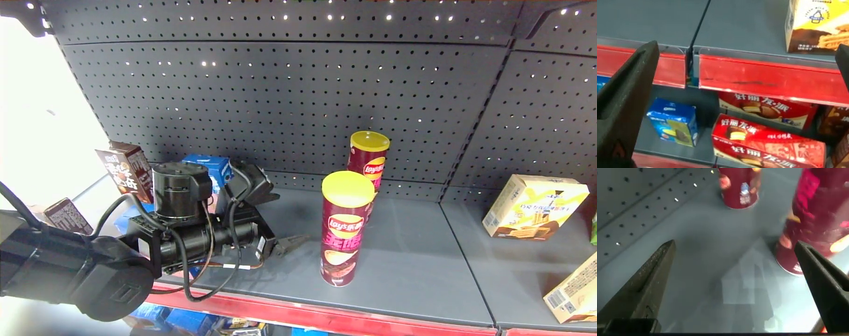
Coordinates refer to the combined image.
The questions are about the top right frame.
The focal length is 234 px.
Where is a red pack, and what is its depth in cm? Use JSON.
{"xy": [769, 142], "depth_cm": 50.4}
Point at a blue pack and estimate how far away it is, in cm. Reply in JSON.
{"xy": [673, 124], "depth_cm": 54.7}
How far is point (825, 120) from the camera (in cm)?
56.8
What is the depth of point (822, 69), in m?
0.25
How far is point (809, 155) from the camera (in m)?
0.49
